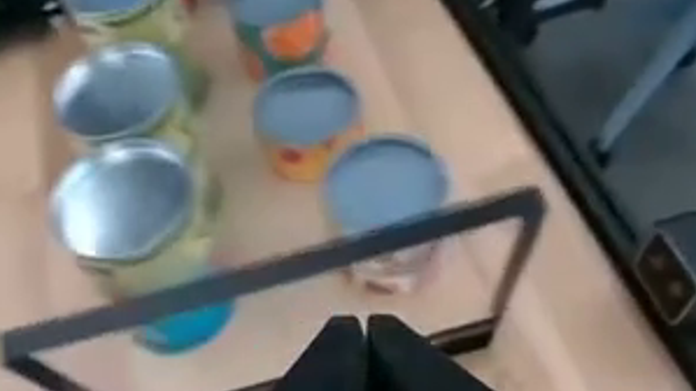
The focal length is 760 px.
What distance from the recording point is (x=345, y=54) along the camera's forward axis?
1.692ft

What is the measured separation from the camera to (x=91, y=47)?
440 mm

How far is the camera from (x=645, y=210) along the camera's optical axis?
56.04 inches

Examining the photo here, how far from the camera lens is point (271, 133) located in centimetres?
43.9

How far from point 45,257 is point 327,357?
1.488 feet

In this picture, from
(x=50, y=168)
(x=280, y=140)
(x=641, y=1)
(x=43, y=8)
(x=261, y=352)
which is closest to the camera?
(x=261, y=352)

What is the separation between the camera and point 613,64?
1616 millimetres

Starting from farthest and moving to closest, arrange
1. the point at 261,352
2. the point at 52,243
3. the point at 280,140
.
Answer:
the point at 52,243, the point at 280,140, the point at 261,352

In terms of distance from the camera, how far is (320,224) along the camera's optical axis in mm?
437

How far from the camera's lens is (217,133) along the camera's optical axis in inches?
19.14

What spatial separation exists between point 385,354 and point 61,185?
0.291 metres

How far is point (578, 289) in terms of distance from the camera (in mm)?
450

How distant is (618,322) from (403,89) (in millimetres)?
222

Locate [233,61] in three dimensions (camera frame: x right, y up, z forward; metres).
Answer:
(-0.081, 0.094, 0.525)

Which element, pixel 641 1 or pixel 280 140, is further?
pixel 641 1

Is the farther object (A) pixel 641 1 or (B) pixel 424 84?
(A) pixel 641 1

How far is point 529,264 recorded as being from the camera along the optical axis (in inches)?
18.17

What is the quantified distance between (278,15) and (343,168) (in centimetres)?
12.7

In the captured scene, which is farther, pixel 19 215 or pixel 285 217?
pixel 19 215

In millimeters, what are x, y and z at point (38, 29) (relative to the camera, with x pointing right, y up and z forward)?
(-270, 145, 638)

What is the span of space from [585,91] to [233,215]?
4.184 ft

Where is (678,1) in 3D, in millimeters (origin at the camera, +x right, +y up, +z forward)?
(710, 420, 1692)

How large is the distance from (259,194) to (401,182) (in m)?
0.109
